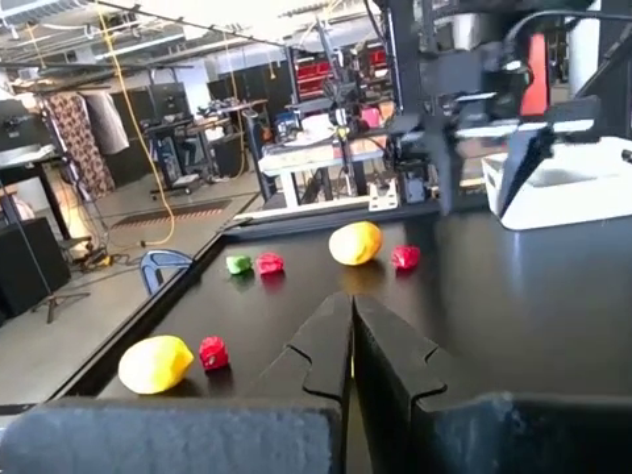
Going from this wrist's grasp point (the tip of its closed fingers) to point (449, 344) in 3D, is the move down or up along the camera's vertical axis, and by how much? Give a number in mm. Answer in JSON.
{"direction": "down", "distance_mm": 78}

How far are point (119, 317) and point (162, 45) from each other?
305.7cm

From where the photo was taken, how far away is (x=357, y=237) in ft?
1.904

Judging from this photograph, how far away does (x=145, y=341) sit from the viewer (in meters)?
0.408

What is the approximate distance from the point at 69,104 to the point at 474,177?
446.3 cm

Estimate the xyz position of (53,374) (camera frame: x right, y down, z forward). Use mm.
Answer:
(-1381, 724, 2213)

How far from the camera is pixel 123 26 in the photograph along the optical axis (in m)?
4.303

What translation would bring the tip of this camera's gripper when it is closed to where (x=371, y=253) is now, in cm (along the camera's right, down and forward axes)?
(6.7, 0.3, 48.1)

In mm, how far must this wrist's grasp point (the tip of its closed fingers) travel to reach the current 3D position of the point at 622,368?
315

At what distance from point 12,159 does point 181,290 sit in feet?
12.537

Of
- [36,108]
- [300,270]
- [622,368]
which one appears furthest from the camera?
[36,108]

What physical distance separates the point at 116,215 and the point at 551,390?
490.0 cm

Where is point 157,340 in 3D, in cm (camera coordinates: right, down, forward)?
(-15.2, 9.9, 40.8)

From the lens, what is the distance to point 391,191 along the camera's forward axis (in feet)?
2.755

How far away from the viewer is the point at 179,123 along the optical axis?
464.1 centimetres

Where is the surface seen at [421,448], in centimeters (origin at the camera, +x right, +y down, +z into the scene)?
(1.4, 2.8, 5.7)

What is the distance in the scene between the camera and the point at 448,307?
1.464ft

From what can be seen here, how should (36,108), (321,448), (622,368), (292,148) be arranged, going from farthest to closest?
(36,108) > (292,148) > (622,368) > (321,448)

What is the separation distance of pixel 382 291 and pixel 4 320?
352.9cm

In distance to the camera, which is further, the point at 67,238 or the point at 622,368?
the point at 67,238

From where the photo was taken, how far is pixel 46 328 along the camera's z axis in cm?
280.8

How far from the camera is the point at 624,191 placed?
554 mm

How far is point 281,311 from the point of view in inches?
20.28

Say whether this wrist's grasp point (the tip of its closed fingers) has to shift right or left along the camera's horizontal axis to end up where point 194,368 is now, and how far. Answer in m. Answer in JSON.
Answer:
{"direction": "left", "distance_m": 0.135}

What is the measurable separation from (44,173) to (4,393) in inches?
87.48

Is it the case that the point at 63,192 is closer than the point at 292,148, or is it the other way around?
the point at 292,148
